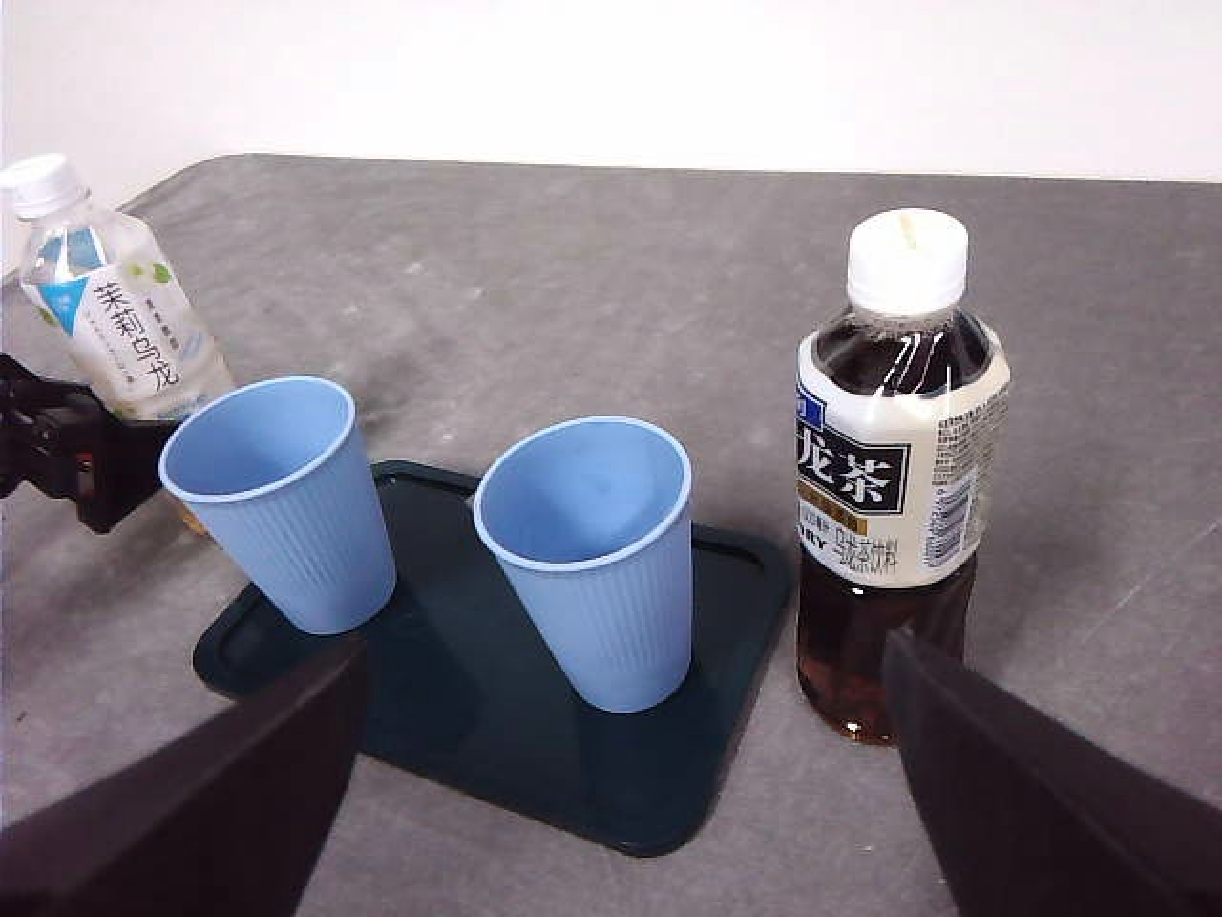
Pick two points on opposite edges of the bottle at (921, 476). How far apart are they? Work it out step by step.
Actual size ≈ 5.6 cm
Edge pixels: (799, 473), (992, 479)
Size in pixels = √((992 − 799)² + (479 − 473)²) = 193 px
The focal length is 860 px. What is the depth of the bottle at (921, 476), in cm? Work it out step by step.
Distance = focal length × actual size / size in pixels = 860 × 5.6 / 193 = 25.0 cm
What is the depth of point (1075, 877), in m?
0.08
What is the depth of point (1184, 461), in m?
0.43
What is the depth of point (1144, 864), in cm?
7.0
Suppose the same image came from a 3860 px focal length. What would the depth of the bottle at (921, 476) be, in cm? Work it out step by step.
Distance = focal length × actual size / size in pixels = 3860 × 5.6 / 193 = 112.0 cm
